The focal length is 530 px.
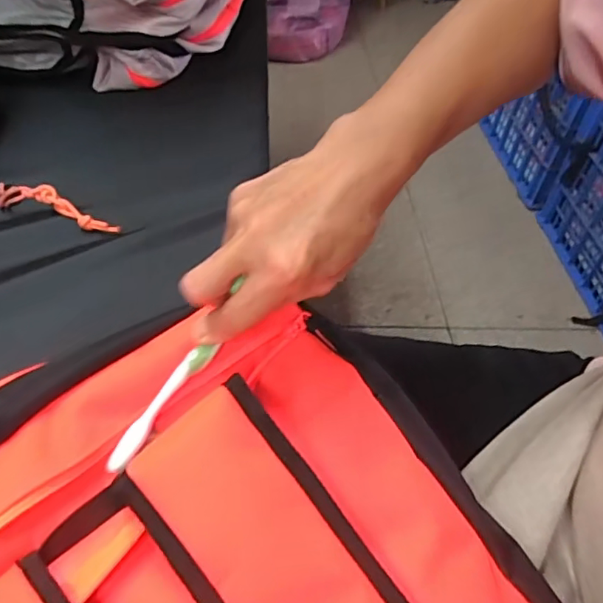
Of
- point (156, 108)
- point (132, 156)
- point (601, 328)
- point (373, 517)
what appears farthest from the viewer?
point (601, 328)

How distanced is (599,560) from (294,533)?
0.680 ft

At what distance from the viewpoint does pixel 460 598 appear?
28.9 centimetres

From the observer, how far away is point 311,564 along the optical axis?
0.271 metres

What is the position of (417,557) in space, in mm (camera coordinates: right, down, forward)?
(59, 131, 296)

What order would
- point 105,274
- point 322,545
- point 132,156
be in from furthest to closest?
1. point 132,156
2. point 105,274
3. point 322,545

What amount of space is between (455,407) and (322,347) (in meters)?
0.165

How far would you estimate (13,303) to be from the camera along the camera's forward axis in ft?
1.319

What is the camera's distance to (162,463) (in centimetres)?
27.4

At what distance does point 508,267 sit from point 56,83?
4.307 feet

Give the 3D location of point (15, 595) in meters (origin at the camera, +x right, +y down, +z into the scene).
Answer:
(-0.137, 0.138, 0.260)

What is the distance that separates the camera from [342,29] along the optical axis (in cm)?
225.3

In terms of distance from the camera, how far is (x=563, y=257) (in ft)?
5.010

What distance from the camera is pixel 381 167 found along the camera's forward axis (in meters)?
0.294

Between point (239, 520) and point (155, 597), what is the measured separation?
0.194 ft

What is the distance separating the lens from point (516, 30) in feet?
1.061

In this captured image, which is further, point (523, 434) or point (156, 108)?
point (156, 108)

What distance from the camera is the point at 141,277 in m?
0.435

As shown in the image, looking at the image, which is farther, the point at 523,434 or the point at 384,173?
the point at 523,434

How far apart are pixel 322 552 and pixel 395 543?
0.047m

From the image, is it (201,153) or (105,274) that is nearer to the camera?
(105,274)

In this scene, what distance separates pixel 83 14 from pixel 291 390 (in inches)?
18.01

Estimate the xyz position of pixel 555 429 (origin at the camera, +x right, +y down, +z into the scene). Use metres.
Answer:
(0.182, 0.089, 0.407)
